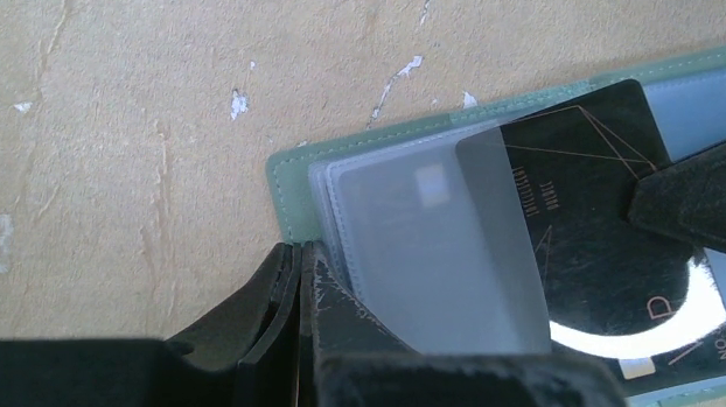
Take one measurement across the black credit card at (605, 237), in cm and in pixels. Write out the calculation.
True span ≈ 8.7 cm
Edges: (556, 105), (662, 388)
Apparent span = √((662 - 556)² + (388 - 105)²) = 302 px
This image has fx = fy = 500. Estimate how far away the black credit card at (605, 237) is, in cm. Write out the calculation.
Distance = focal length × true span / apparent span = 500 × 8.7 / 302 = 14.4 cm
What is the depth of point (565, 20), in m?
0.157
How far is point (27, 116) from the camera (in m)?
0.149
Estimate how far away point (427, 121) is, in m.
0.155
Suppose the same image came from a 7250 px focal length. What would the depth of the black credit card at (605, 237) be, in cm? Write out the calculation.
Distance = focal length × true span / apparent span = 7250 × 8.7 / 302 = 208.9 cm
